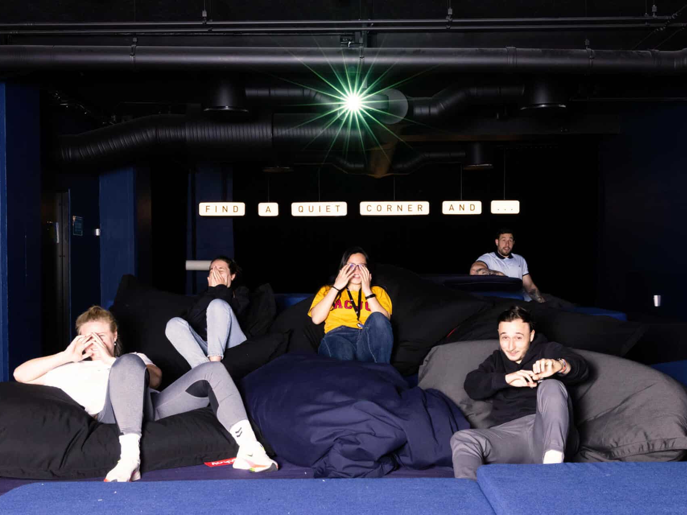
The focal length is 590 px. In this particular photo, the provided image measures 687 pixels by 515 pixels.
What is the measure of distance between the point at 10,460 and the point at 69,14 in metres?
4.31

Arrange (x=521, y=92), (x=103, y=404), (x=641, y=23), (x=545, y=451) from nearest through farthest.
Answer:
(x=545, y=451) < (x=103, y=404) < (x=641, y=23) < (x=521, y=92)

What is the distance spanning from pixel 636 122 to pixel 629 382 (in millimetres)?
5955

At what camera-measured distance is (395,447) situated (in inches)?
91.1

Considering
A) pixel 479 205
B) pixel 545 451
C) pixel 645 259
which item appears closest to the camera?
pixel 545 451

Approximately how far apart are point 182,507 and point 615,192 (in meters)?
7.78

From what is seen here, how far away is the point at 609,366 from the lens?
2560 millimetres

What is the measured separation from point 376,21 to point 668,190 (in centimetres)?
387

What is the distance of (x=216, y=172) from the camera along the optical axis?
451 inches

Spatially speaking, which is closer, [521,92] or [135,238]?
[521,92]

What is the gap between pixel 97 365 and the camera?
8.72 feet

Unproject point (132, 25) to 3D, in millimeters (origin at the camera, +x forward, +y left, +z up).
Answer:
(4593, 1647, 1805)

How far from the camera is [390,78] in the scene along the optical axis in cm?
534

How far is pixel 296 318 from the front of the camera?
12.1 ft

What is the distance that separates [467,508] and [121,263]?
7371 millimetres

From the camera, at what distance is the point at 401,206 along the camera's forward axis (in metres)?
9.23

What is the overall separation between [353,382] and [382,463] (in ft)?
1.25

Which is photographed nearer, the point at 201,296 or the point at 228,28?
the point at 201,296

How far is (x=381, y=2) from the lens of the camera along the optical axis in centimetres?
498

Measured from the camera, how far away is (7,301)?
5150mm

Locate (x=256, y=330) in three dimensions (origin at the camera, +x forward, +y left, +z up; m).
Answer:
(3.75, 0.55, -0.47)

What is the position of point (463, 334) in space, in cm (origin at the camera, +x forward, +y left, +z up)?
(325, -67, -43)

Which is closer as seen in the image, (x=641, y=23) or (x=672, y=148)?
(x=641, y=23)
